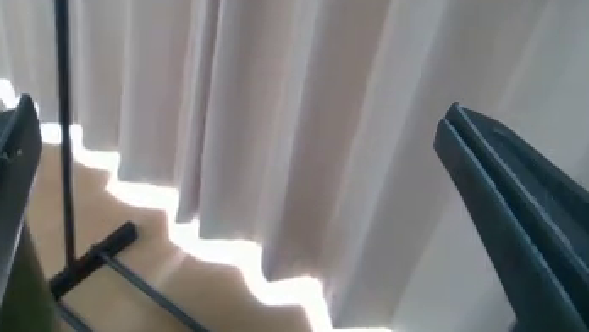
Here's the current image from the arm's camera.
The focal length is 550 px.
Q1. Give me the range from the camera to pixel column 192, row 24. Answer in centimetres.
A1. 96.1

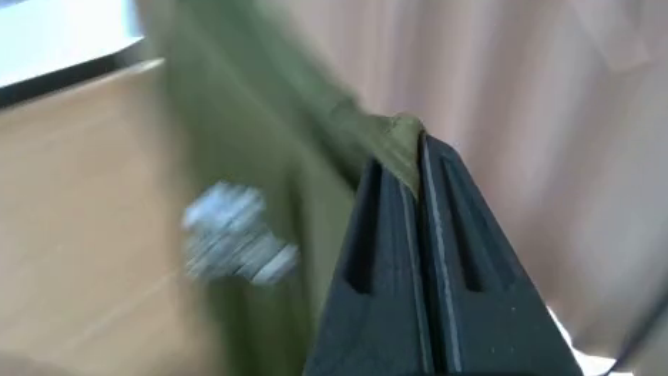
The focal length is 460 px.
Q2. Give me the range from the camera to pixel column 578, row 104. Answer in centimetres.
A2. 73.7

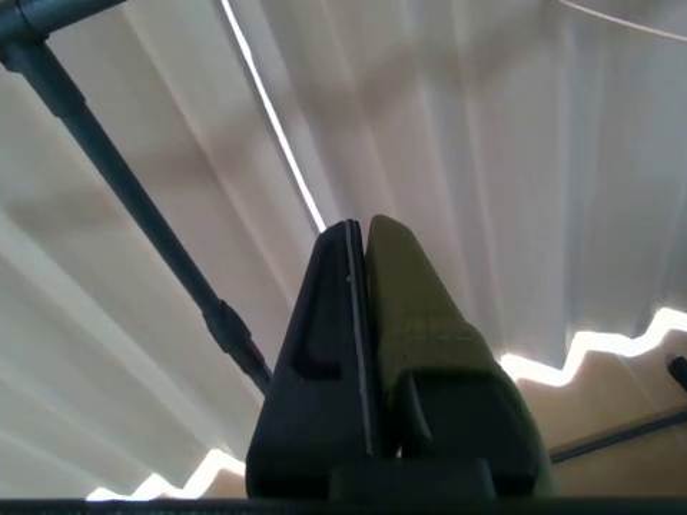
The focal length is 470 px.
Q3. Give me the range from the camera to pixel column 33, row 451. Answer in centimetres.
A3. 101.4

